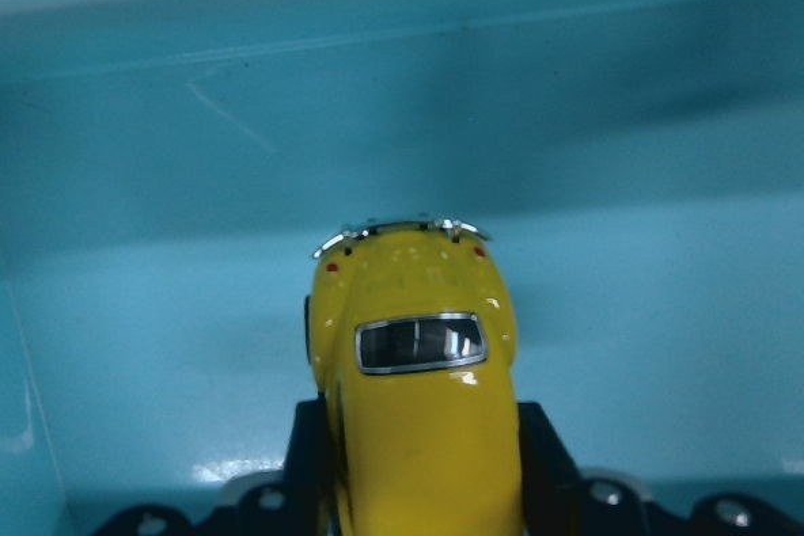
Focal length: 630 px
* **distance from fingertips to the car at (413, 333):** 2 in
